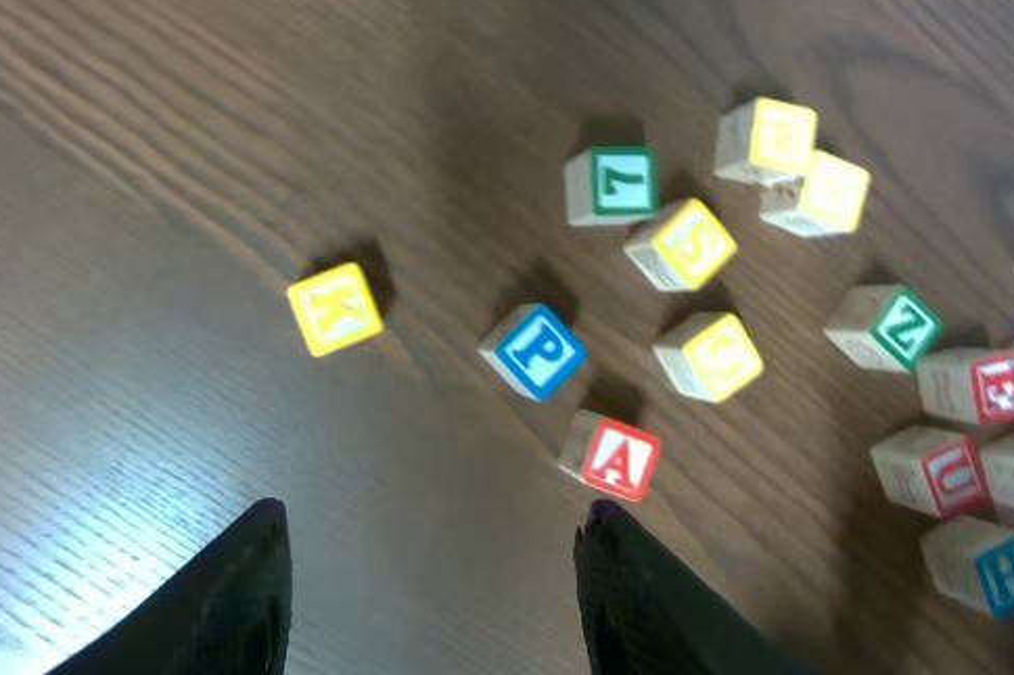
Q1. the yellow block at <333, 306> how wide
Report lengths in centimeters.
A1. 3.0 centimeters

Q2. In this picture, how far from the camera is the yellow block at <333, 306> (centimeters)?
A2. 27.1 centimeters

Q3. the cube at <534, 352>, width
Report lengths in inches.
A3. 1.4 inches

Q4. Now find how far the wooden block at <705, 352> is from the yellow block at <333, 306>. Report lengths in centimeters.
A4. 16.2 centimeters

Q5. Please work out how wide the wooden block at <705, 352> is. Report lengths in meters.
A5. 0.039 meters

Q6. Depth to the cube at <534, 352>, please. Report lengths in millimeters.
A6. 285 millimeters

